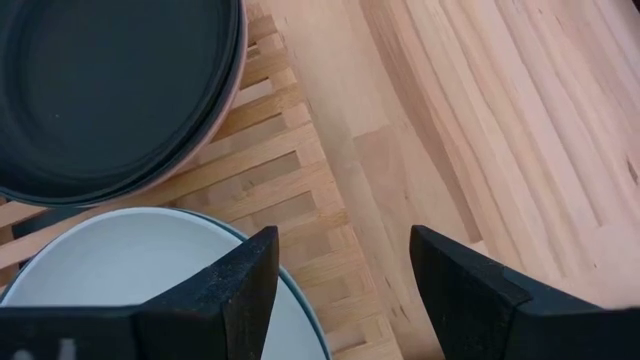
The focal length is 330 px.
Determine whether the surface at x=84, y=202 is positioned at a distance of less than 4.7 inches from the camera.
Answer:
No
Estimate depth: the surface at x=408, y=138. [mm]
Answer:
365 millimeters
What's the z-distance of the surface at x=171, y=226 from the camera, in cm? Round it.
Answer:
16 centimeters
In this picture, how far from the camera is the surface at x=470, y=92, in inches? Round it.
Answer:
14 inches
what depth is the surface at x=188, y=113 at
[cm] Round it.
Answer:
18 centimeters
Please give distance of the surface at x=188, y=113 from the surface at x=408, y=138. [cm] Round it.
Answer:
25 centimeters
